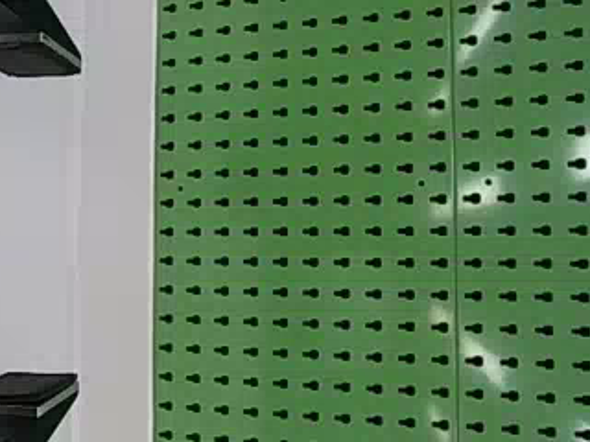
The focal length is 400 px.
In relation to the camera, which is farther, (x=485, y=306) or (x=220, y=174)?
(x=220, y=174)

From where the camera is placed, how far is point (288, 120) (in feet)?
1.99

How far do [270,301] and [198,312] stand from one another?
4.74 inches

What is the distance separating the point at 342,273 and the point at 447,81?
31.7 cm

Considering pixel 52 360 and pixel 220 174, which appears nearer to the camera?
pixel 52 360

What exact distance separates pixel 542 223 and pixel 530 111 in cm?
15.8

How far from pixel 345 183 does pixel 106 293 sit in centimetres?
38.0

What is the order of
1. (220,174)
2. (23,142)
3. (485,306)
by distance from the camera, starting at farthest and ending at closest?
(220,174) → (485,306) → (23,142)

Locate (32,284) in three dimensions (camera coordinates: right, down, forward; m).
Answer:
(-0.282, 0.068, 0.410)

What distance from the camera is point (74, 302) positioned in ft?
1.56

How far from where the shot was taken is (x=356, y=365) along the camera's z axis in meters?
0.59

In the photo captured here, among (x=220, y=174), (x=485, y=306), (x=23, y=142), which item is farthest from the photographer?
(x=220, y=174)

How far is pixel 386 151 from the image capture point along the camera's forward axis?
1.938 ft

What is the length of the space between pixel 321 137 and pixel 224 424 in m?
0.47

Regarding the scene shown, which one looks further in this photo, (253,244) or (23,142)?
(253,244)

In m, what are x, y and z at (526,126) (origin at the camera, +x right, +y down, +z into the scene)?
(0.321, -0.132, 0.568)

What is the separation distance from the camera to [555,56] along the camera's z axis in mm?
567

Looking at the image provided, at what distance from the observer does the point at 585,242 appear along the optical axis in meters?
0.56

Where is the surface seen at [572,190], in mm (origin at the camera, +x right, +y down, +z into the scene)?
(382, -42, 564)

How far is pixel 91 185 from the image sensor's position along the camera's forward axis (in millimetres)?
513

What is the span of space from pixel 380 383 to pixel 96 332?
16.05 inches

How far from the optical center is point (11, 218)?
15.14 inches

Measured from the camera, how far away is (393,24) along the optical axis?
59.5 cm
